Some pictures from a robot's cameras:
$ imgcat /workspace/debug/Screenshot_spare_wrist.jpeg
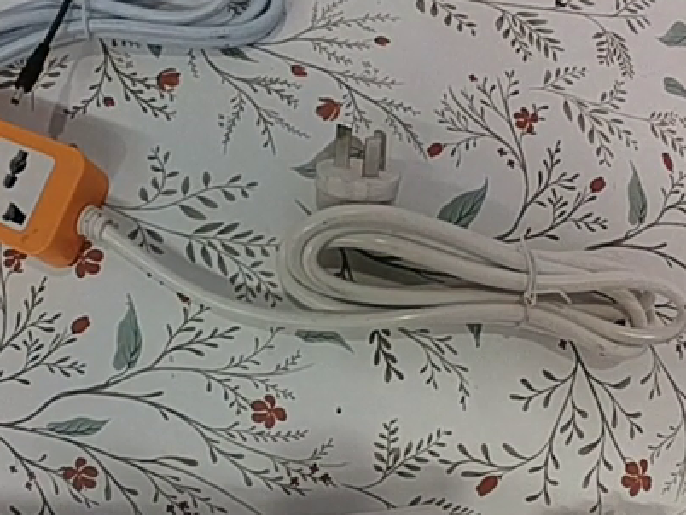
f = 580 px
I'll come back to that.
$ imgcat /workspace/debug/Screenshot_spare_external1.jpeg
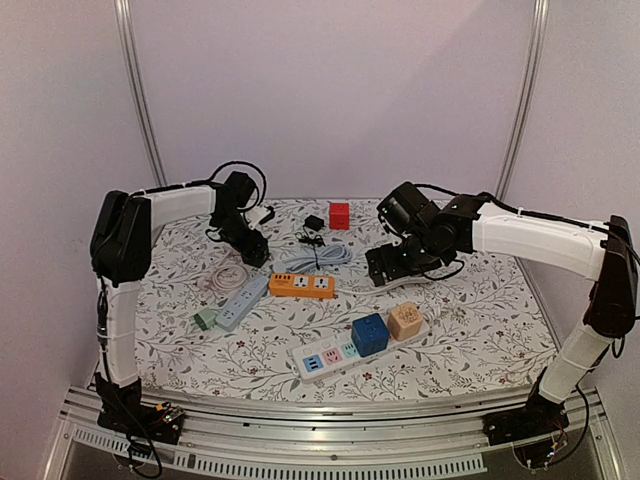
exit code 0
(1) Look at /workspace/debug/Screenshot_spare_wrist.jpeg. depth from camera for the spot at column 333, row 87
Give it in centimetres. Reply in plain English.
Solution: The depth is 26.6cm.
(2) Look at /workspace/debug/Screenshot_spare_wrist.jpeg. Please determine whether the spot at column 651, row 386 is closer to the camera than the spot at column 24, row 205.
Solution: No.
